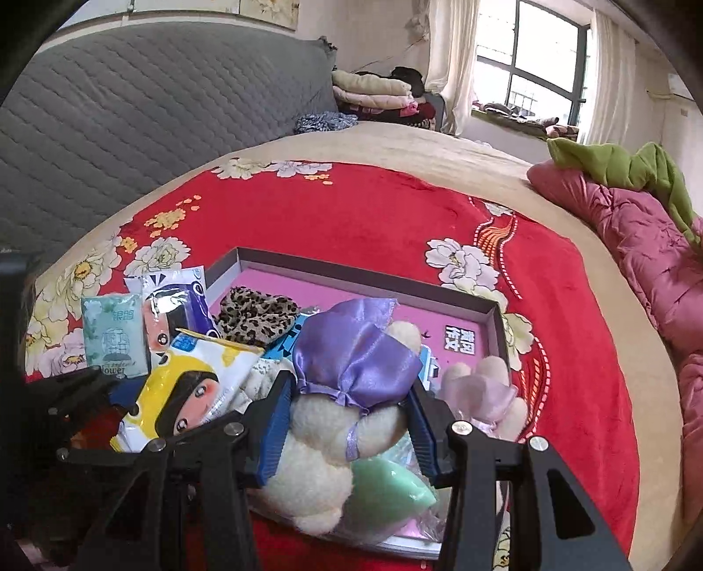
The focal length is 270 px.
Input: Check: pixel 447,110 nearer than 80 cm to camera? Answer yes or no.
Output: no
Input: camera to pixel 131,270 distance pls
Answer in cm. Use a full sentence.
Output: The camera is separated from pixel 131,270 by 28.2 cm.
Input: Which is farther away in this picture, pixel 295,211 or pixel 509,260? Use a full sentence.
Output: Comparing pixel 295,211 with pixel 509,260, the object at greater depth is pixel 295,211.
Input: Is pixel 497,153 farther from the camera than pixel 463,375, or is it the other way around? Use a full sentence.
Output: Between pixel 497,153 and pixel 463,375, the object deeper in the scene is pixel 497,153.
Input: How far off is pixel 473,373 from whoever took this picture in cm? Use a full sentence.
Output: Along the camera's viewing axis, pixel 473,373 is 16.0 cm out.
